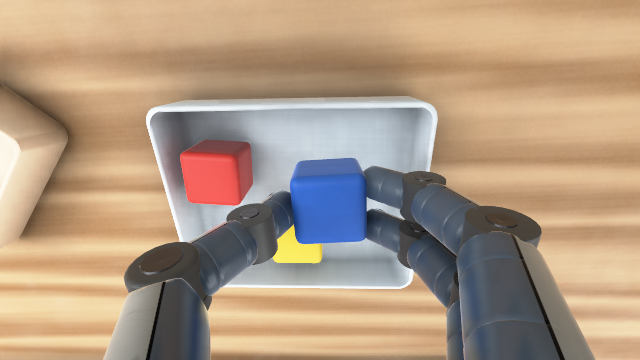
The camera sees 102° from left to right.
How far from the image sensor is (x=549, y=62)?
0.16 metres

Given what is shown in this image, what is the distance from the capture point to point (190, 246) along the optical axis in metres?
0.09

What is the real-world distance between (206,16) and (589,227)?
309 mm

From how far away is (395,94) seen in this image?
0.17 m

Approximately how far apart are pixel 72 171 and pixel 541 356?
0.894 ft

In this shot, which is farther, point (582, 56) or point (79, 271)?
point (79, 271)

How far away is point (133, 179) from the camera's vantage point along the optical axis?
19.7cm

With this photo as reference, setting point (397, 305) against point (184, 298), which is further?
point (397, 305)

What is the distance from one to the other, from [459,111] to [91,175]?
10.60 inches

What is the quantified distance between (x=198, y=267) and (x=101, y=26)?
6.71 inches

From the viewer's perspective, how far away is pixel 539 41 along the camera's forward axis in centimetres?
15.2

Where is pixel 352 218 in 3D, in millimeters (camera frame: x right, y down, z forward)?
(14, 17, 116)

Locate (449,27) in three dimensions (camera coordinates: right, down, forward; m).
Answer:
(0.075, -0.089, 0.151)

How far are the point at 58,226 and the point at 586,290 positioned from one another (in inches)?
17.87

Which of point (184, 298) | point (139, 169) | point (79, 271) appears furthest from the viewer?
point (79, 271)

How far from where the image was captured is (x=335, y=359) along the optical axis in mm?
274

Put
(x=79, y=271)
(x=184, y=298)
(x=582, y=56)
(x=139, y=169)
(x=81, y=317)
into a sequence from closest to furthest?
1. (x=184, y=298)
2. (x=582, y=56)
3. (x=139, y=169)
4. (x=79, y=271)
5. (x=81, y=317)

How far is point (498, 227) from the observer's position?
2.68 inches

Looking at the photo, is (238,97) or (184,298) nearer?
(184,298)

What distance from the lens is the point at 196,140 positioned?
0.591ft

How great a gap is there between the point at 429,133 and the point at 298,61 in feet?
0.29

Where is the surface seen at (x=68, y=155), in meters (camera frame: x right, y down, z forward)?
(-0.185, -0.018, 0.191)

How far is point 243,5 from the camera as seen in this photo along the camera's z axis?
15.0 centimetres
